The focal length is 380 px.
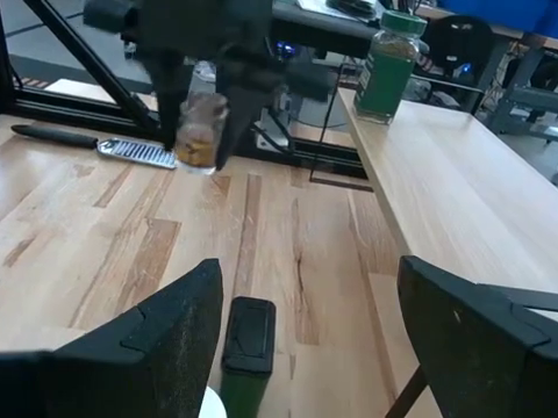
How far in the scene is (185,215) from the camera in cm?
45.8

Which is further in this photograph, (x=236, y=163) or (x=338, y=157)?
(x=338, y=157)

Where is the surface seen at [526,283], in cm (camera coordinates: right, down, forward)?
(15.1, 4.6, 22.9)

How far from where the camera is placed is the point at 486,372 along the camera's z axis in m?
0.07

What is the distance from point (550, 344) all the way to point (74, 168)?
0.54 m

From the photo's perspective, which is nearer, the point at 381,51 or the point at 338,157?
the point at 381,51

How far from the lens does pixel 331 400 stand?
30.1 cm

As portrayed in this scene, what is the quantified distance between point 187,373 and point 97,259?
1.111ft

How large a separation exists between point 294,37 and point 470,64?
1916 millimetres

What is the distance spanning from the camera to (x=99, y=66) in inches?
21.05

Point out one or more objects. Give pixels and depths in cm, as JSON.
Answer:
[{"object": "brownish jar", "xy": [198, 130], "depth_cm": 28.6}]

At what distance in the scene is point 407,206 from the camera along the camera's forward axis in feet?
0.92

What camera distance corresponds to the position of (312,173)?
2.001 ft

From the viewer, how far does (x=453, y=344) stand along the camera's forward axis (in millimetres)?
79

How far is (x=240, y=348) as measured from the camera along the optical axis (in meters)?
0.23

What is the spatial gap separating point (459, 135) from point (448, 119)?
5.5 centimetres

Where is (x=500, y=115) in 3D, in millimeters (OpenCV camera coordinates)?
(1522, -642, 2584)

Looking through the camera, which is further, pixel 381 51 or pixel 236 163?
pixel 236 163
